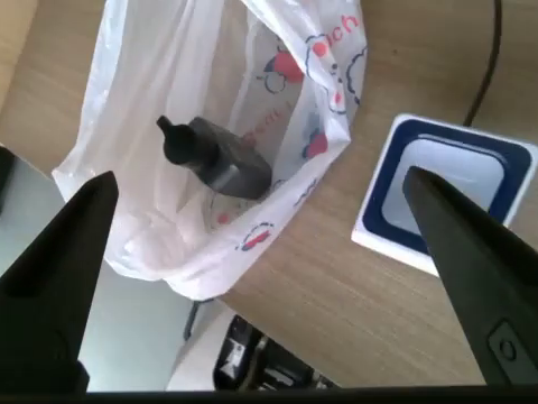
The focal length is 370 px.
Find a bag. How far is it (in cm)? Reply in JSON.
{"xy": [165, 242], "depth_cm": 35.0}
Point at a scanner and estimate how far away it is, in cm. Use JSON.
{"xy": [469, 168], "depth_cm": 24.8}
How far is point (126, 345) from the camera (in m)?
1.380
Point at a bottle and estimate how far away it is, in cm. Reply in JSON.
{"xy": [221, 157], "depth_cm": 29.3}
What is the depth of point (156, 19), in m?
0.340
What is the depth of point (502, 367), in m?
0.079
